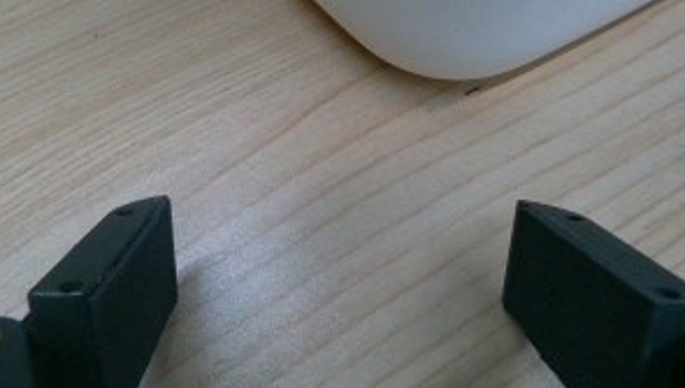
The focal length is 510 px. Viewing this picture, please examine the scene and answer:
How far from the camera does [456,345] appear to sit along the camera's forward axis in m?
0.10

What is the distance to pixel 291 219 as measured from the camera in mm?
114

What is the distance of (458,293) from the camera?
109 millimetres

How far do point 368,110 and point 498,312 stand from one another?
0.190 ft

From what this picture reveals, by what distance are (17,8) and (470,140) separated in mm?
133

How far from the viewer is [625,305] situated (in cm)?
6.6

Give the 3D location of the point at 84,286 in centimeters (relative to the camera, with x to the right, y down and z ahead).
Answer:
(-3.3, 1.2, 6.1)

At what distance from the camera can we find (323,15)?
0.15m

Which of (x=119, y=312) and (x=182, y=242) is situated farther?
(x=182, y=242)

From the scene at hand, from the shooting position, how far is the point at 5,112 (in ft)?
0.39

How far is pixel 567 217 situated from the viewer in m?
0.09

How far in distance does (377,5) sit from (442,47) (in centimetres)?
1.8

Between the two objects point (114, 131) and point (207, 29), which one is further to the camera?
point (207, 29)

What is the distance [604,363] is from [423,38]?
78 millimetres

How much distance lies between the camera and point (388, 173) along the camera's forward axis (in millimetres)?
123

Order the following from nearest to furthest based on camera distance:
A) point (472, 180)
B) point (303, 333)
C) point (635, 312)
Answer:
1. point (635, 312)
2. point (303, 333)
3. point (472, 180)

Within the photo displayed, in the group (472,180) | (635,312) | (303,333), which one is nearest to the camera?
(635,312)

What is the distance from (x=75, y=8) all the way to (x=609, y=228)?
0.15 m

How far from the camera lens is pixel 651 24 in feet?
0.52

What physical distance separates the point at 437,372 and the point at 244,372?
0.04m

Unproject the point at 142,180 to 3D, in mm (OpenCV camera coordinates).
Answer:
(-47, -3, 115)

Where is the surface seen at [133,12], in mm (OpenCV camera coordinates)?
(-61, -53, 141)

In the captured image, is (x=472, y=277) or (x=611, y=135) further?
(x=611, y=135)
